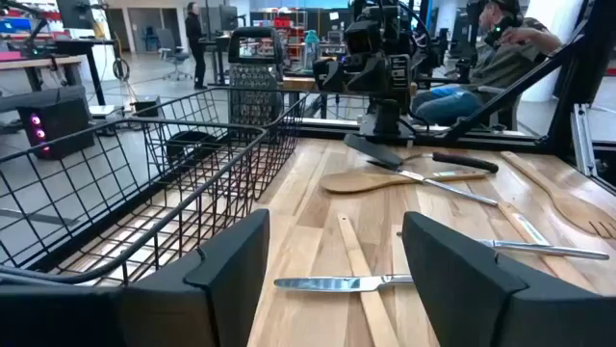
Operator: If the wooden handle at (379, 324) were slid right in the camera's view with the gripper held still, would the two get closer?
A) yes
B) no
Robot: B
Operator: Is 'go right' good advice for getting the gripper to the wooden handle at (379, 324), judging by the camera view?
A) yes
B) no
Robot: A
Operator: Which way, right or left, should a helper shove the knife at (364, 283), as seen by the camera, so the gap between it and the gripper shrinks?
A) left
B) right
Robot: A
